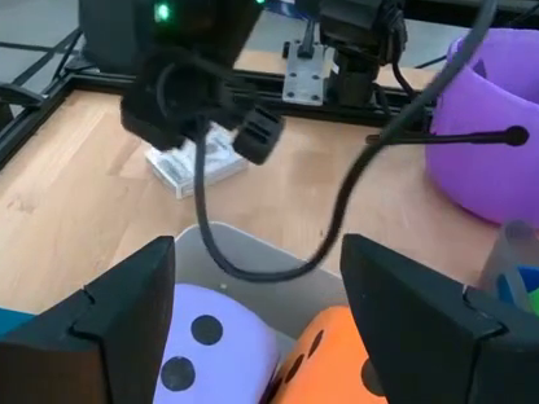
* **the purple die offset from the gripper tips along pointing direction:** 0.070m.
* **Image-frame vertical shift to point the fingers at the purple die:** Down.
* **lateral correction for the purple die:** 0.008m left.
